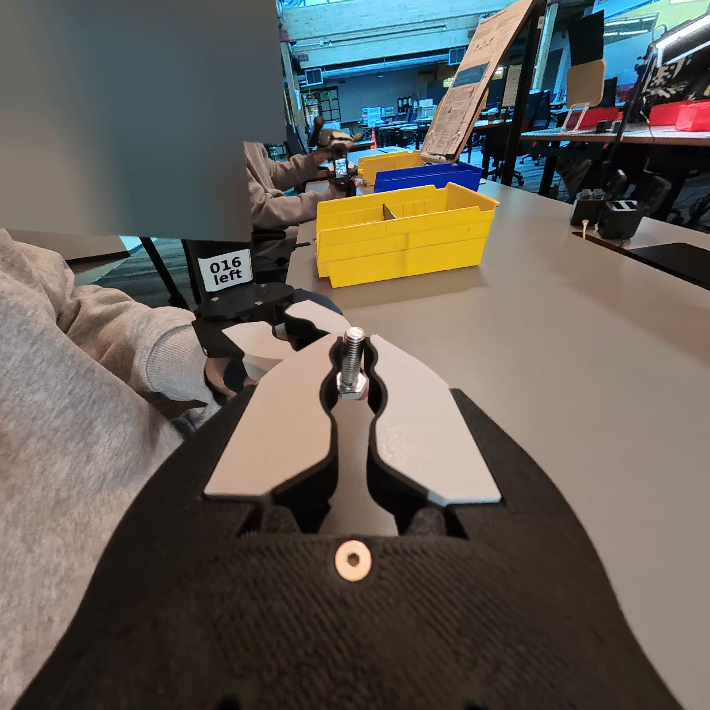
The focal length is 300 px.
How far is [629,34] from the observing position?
440.5 cm

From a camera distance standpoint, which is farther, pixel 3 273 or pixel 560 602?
pixel 3 273

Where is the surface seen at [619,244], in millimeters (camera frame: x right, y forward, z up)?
(472, 532, 197)

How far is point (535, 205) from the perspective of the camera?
788 mm

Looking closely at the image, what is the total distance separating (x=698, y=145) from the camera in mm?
1319

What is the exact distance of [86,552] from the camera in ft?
0.60

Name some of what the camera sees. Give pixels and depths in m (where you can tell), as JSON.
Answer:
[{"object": "bolt", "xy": [351, 361], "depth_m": 0.138}, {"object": "yellow divided bin", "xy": [403, 246], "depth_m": 0.479}, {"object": "blue bin", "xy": [426, 178]}]

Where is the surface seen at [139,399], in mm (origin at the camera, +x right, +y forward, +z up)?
(-189, 262, -39)

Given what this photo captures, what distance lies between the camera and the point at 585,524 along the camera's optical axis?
0.644 ft

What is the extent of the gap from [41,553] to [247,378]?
0.15 m

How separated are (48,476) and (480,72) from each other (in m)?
1.43

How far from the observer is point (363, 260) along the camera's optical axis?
0.48 m

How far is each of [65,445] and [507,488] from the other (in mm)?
271

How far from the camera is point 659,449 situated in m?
0.23

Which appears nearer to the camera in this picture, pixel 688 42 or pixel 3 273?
pixel 3 273

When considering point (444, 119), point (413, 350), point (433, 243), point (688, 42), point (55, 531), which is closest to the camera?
point (55, 531)

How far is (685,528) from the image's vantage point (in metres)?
0.19

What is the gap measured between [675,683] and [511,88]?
4.21m
